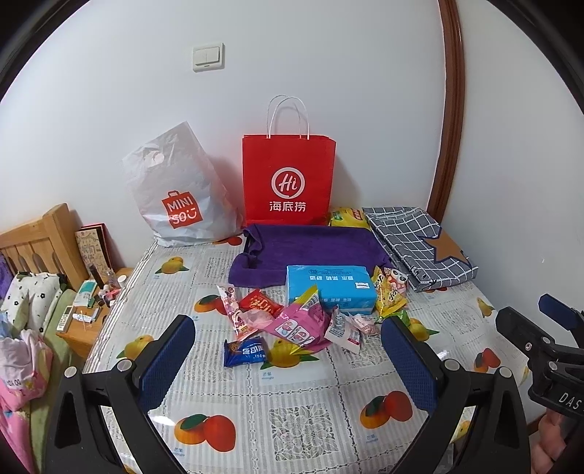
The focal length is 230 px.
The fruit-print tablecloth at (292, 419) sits 23.1cm from the camera.
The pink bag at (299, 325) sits 30.1cm from the camera.
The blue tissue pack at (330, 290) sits 36.6cm from the camera.
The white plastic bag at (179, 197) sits 48.9cm from the camera.
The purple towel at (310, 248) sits 57.6cm from the camera.
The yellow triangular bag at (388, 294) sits 36.6cm from the camera.
